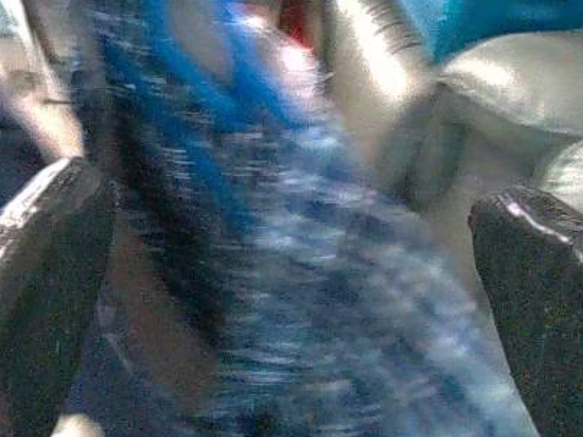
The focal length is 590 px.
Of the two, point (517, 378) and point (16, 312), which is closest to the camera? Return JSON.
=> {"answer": "point (16, 312)"}
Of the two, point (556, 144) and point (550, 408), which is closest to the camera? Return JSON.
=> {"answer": "point (550, 408)"}
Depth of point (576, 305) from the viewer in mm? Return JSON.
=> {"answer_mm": 78}
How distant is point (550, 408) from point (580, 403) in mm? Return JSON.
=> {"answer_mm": 9}
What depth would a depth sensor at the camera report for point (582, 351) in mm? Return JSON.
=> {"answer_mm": 77}
